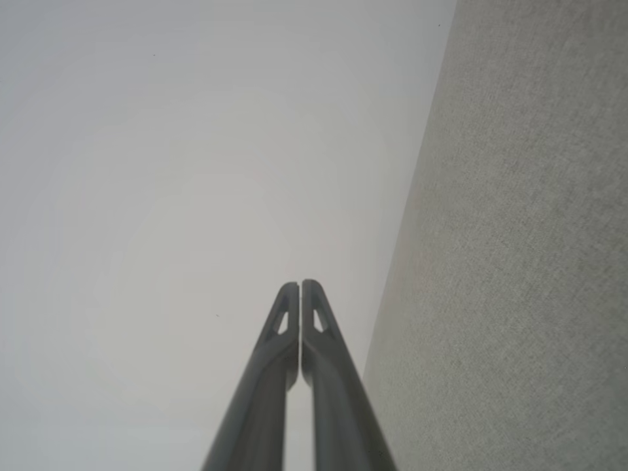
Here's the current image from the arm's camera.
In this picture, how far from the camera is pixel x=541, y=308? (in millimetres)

180 millimetres.

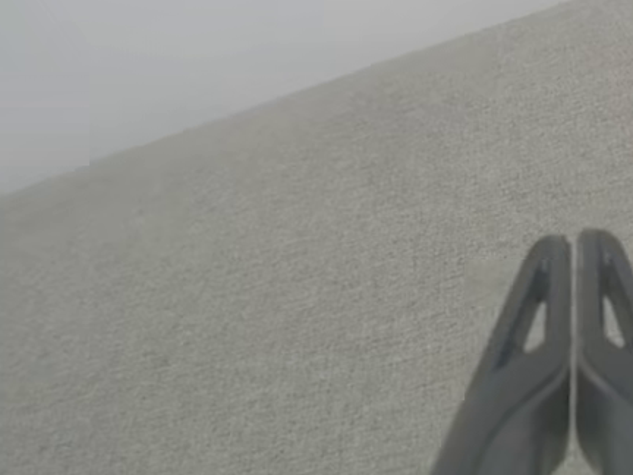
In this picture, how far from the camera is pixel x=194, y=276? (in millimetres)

353 millimetres.

